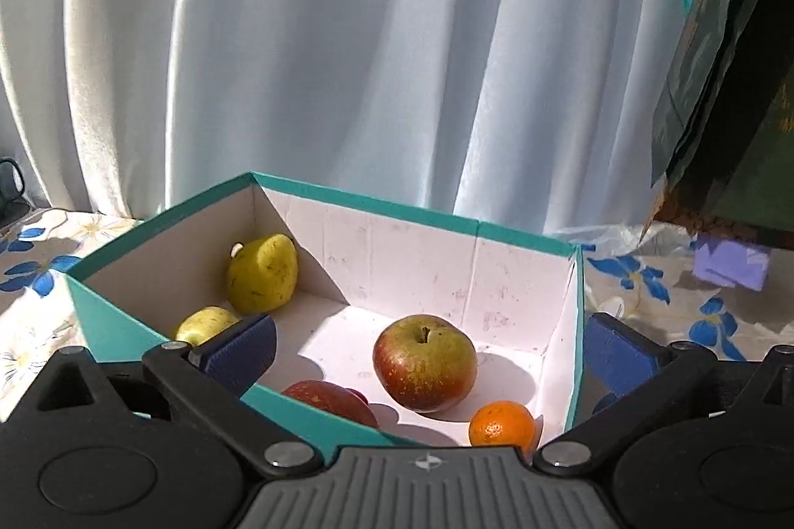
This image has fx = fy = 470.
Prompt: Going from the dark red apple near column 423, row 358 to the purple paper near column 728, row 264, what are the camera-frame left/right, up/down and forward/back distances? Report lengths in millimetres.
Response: 287 to the right, 40 up, 92 forward

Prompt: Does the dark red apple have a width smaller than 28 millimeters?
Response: No

